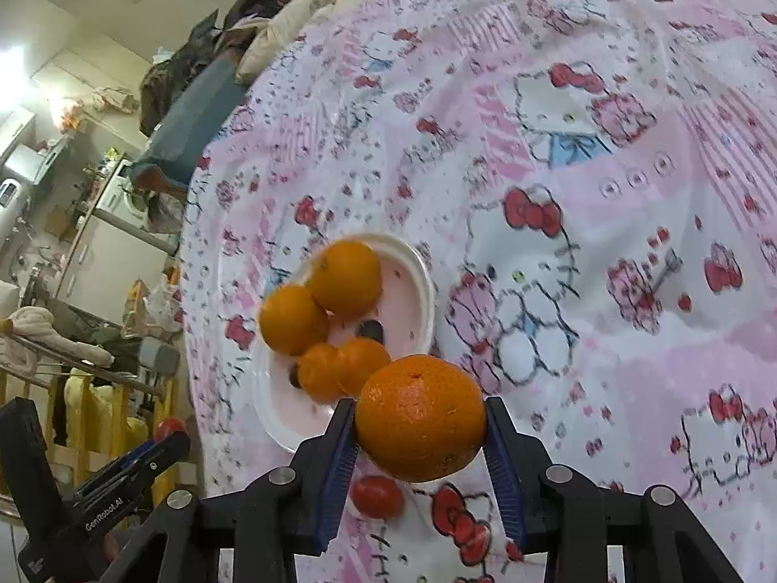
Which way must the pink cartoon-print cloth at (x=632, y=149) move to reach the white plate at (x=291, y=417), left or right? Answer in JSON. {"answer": "left"}
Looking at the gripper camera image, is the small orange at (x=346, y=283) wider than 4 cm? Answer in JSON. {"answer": true}
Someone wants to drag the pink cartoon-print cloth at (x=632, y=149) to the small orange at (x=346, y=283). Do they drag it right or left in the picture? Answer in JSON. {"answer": "left"}
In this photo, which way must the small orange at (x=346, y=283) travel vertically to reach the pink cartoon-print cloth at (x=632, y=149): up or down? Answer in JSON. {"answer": "up"}
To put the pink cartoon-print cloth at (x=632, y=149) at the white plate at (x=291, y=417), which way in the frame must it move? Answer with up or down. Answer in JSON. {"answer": "down"}
